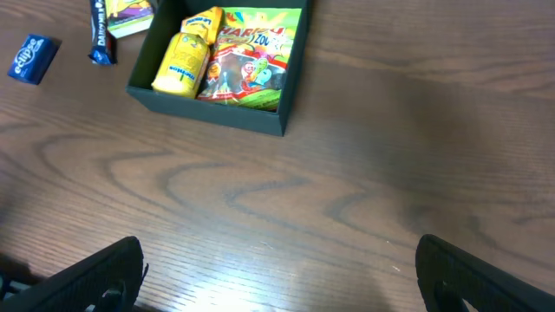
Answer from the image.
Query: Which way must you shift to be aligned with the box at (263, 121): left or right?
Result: Easy: left.
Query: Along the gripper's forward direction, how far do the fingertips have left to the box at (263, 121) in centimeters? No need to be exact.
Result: 26 cm forward.
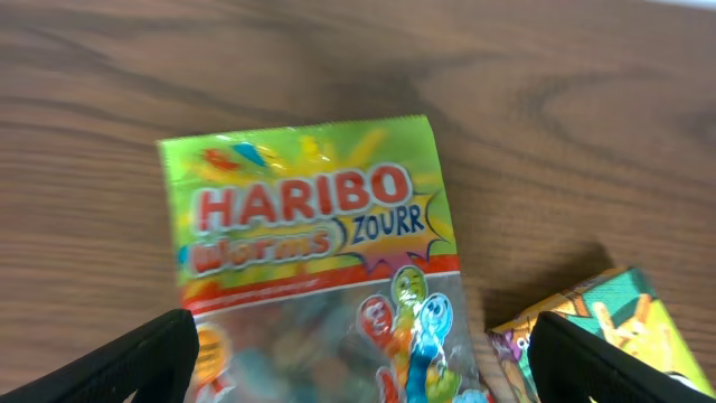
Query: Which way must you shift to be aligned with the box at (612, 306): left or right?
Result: Easy: right.
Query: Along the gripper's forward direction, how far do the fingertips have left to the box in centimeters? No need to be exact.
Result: 6 cm forward.
